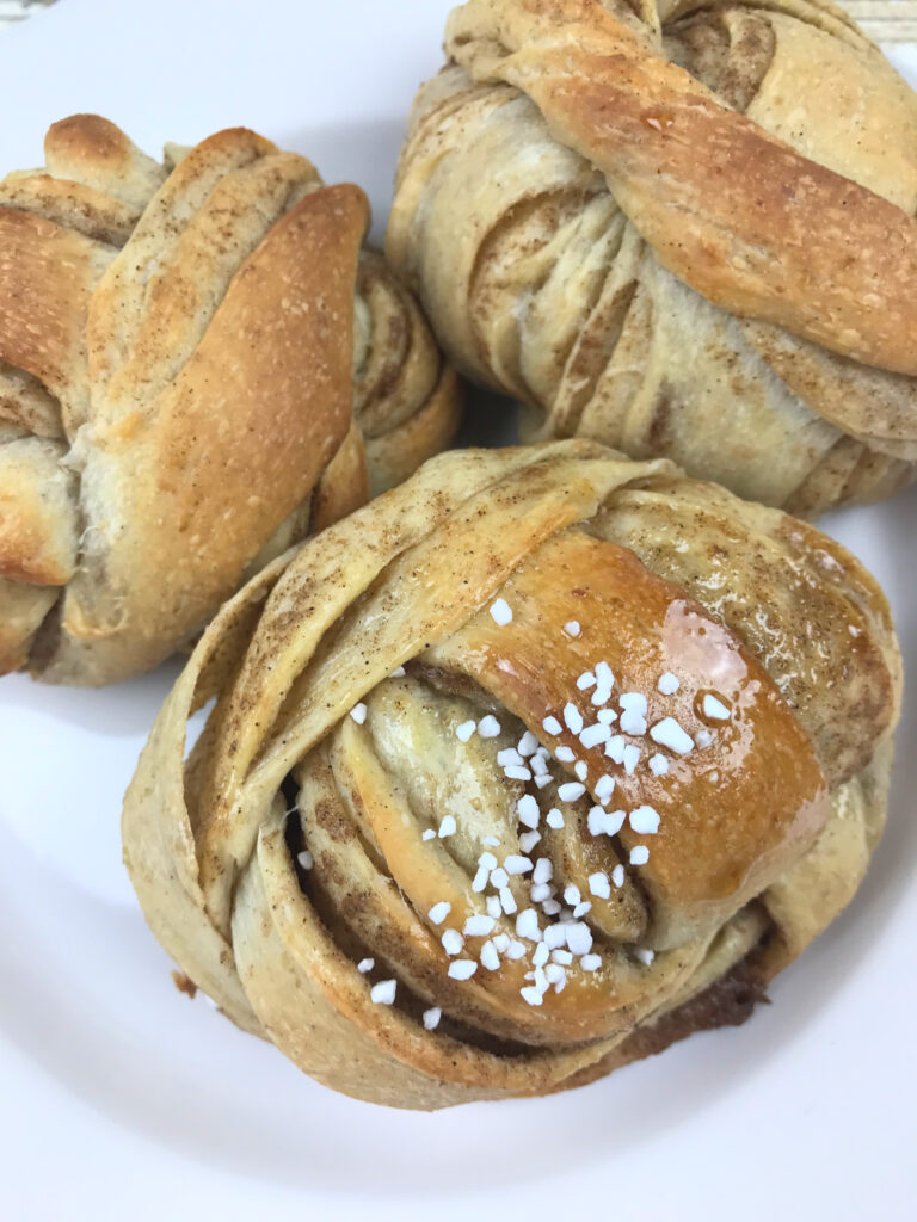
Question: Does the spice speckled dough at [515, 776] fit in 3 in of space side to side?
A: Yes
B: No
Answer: B

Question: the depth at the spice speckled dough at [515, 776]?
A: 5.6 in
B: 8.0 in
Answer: A

